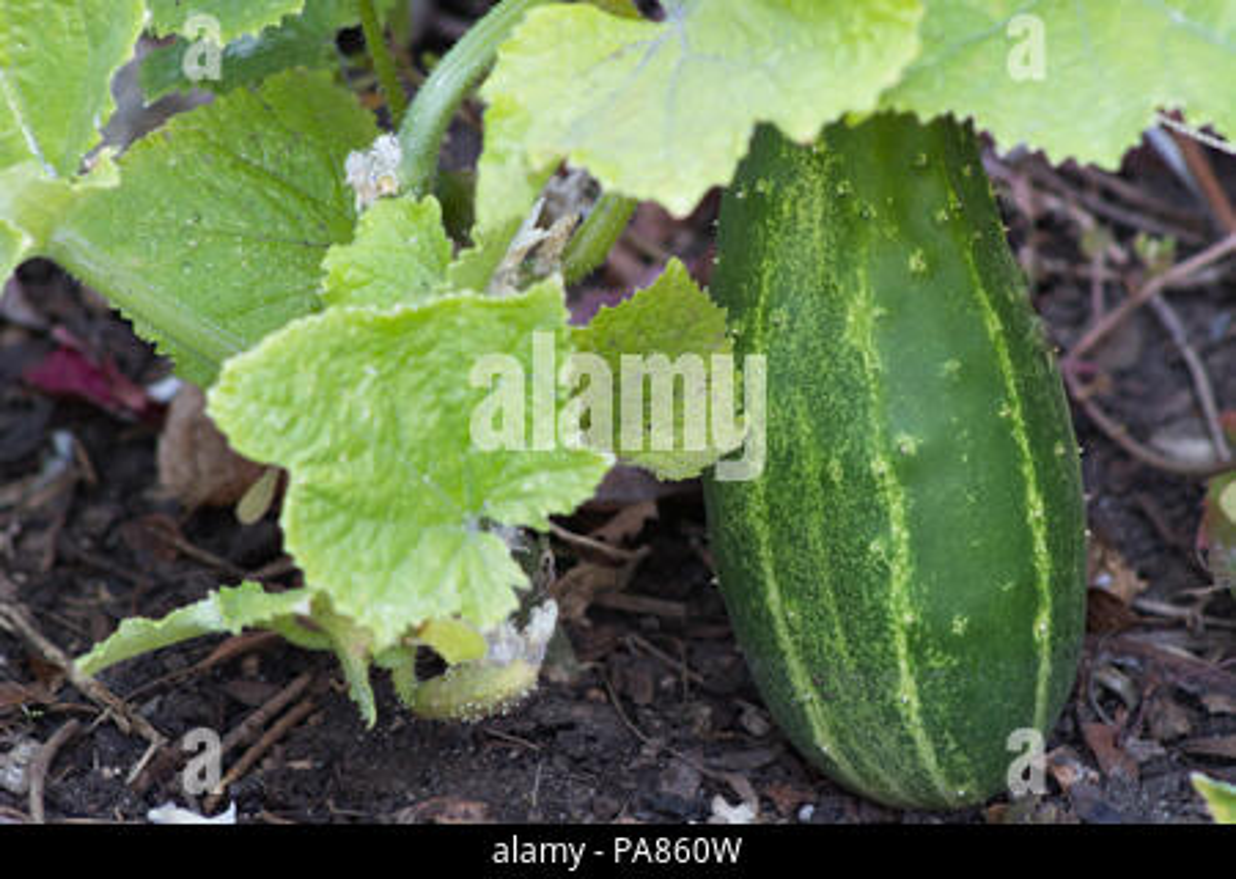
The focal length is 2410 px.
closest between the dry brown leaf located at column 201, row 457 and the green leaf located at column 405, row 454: the green leaf
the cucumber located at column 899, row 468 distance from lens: 20.8in
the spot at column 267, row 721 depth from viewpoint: 22.6in
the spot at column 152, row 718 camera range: 22.6in
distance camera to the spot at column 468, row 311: 18.8in
